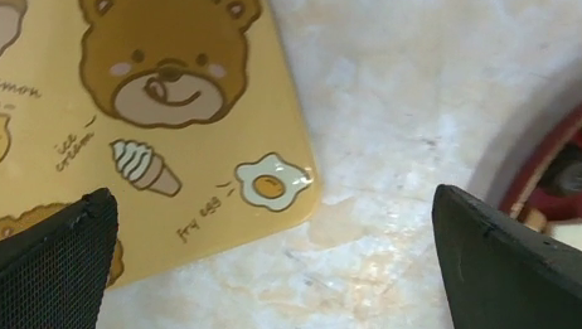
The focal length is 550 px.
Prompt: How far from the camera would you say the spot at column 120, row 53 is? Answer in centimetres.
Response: 24.8 cm

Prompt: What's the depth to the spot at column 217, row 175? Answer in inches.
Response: 10.6 in

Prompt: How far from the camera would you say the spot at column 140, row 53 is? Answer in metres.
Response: 0.249 m

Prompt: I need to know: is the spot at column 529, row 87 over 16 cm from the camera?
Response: yes

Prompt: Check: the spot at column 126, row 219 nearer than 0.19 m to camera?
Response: no

